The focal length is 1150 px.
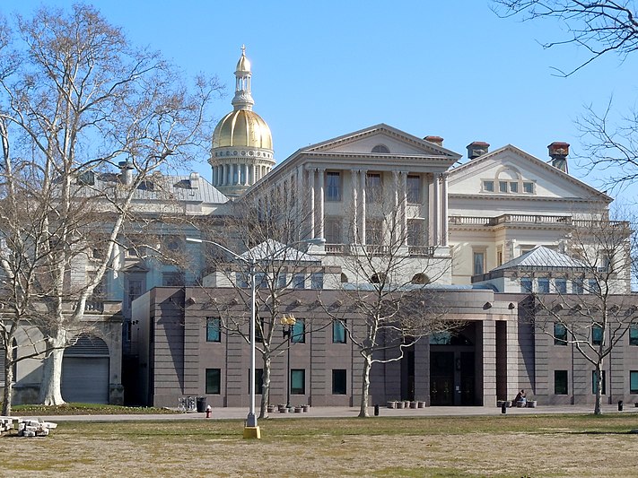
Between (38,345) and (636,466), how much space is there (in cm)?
4986

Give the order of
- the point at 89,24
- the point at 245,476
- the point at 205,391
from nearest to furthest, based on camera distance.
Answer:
the point at 245,476 → the point at 89,24 → the point at 205,391

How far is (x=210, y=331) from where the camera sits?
244 ft

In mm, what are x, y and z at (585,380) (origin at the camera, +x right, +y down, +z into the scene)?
(18366, 9771, 79128)

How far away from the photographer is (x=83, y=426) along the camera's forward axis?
4818cm

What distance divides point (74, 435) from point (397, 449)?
13.2 m

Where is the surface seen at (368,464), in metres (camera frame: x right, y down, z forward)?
(1.29, 5.90, 29.94)

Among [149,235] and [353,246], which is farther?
[353,246]

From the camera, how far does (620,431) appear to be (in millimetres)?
42633

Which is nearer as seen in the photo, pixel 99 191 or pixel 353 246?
pixel 99 191

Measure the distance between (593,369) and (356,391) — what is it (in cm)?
1690

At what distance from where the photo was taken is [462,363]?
7847 cm

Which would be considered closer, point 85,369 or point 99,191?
point 99,191

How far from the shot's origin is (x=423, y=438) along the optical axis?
40.1 metres

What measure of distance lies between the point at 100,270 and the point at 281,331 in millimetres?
15520

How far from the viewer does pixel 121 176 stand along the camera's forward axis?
6940cm

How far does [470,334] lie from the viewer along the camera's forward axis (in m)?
78.7

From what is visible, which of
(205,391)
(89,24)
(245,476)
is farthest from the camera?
(205,391)

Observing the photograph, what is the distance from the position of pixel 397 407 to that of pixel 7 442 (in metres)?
40.4

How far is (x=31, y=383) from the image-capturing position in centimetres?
7100

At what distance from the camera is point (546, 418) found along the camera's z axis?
5616 centimetres

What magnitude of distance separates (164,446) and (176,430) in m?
8.64

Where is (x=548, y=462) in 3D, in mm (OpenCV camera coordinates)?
(6085, 5919, 30412)
